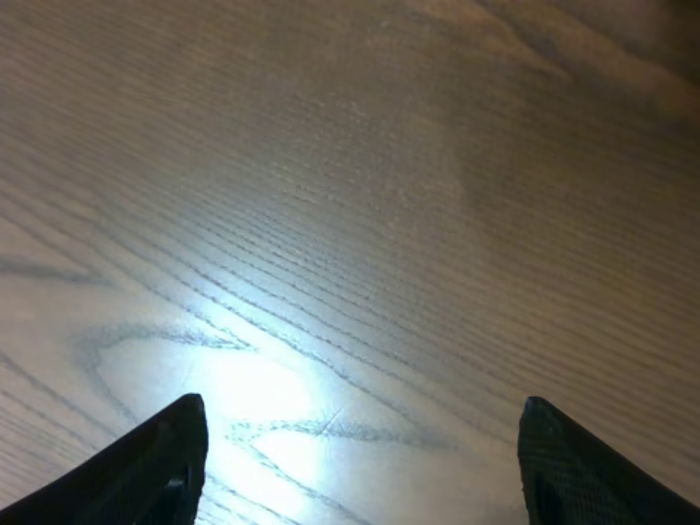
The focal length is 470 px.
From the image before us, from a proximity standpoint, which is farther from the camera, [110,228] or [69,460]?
[69,460]

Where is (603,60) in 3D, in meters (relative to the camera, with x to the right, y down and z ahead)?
(0.112, -0.089, 0.204)

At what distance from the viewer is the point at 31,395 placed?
26.6cm

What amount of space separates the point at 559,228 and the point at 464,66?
0.282ft

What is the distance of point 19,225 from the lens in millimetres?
253

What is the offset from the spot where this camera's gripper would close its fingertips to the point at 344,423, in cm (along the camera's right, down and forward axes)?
(-0.5, 4.8, 14.8)

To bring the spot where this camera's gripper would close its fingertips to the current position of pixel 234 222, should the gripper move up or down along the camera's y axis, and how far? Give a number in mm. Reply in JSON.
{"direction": "up", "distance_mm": 54}

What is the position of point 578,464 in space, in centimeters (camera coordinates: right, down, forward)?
(3.7, 3.2, 7.4)

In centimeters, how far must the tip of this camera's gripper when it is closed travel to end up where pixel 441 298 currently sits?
14.0

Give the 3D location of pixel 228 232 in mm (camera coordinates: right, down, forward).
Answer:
(-61, -15, 238)

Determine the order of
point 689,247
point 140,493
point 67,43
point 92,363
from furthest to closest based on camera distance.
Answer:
point 92,363, point 67,43, point 689,247, point 140,493

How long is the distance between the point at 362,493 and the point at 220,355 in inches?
4.06

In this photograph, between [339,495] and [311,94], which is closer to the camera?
[311,94]

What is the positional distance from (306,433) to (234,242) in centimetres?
10.5

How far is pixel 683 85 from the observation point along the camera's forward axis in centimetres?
20.1

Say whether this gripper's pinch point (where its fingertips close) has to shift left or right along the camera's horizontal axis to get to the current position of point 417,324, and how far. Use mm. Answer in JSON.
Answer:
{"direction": "right", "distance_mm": 31}

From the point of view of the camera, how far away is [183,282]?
24.5 centimetres

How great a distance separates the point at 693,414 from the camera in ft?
0.715

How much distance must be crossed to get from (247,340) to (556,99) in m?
0.187

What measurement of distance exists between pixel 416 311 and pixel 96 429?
18.7 cm

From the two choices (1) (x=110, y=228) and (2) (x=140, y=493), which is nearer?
(2) (x=140, y=493)

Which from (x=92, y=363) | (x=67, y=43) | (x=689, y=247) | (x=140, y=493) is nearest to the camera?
(x=140, y=493)

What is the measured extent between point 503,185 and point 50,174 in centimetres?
22.8

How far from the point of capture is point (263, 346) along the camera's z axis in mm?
243

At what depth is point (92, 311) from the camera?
25.4 centimetres

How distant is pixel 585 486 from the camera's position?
7.2 centimetres

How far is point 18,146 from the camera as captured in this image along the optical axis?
247 mm
